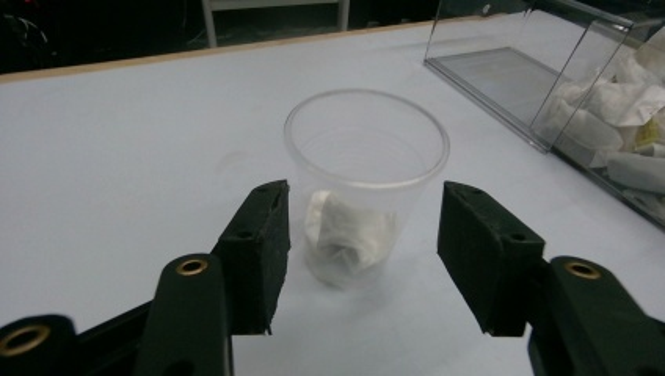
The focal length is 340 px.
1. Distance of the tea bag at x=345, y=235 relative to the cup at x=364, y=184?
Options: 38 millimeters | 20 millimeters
38 millimeters
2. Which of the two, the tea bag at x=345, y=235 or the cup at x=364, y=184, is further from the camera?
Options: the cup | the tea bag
the tea bag
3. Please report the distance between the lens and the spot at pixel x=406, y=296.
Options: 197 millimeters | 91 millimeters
197 millimeters
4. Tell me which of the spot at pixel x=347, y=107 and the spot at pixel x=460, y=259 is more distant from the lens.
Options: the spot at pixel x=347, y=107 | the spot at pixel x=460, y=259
the spot at pixel x=347, y=107
